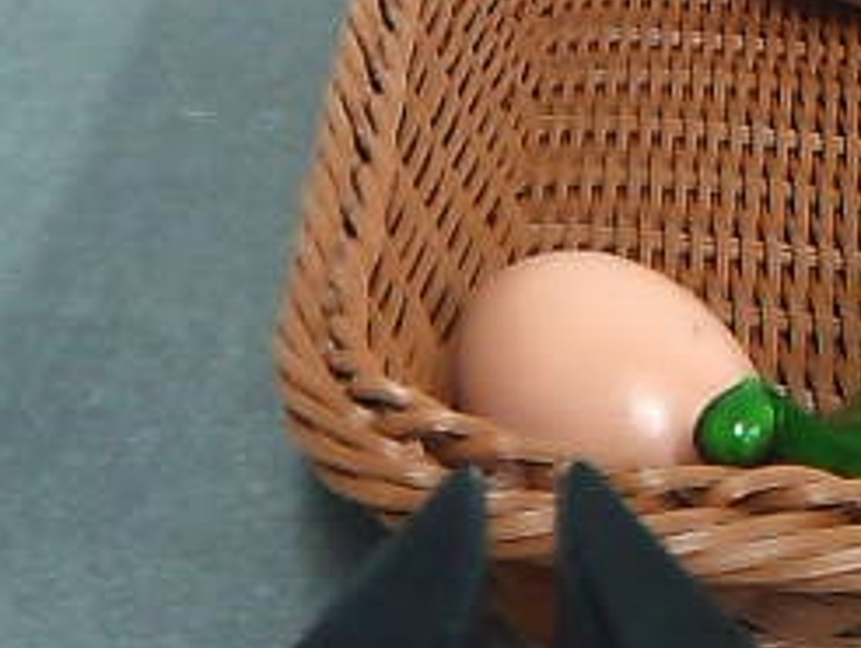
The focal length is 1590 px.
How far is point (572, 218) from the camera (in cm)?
33.5
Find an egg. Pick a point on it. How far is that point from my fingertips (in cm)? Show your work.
Where the fingertips would meet: pixel (535, 514), depth ~ 12.3 cm
Egg: pixel (579, 348), depth ~ 24.5 cm
Forward = object depth - fingertip depth = 24.5 - 12.3 = 12.2 cm
Right of the fingertips ~ 0.8 cm
Down from the fingertips ~ 0.4 cm
Total distance = sqrt(forward**2 + right**2 + down**2) = sqrt(12.2**2 + 0.8**2 + 0.4**2) = 12.2 cm
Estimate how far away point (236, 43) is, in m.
0.400
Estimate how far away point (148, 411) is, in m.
0.289
